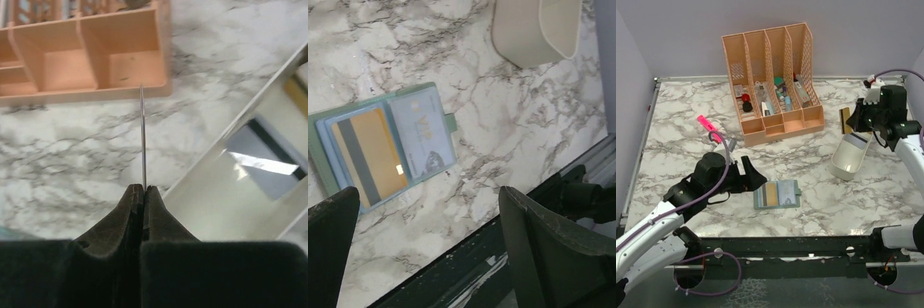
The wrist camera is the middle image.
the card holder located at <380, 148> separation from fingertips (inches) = 5.5
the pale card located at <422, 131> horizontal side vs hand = left
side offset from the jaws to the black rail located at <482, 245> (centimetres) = right: 6.2
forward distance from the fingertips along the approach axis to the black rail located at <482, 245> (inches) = 2.9
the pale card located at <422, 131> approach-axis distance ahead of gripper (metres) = 0.135
